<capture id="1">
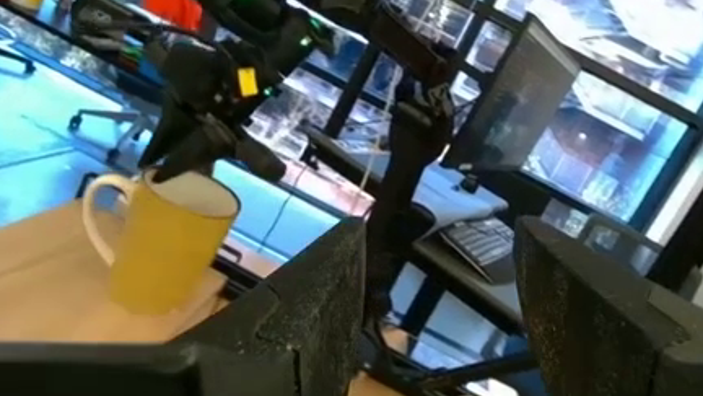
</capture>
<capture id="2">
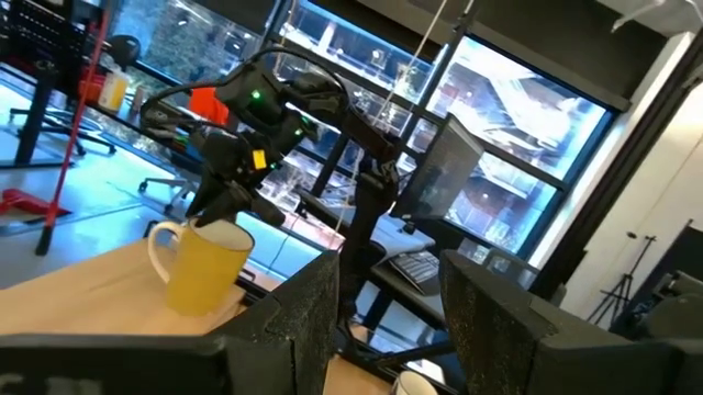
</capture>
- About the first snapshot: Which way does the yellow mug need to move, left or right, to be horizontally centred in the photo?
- right
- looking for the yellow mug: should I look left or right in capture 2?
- left
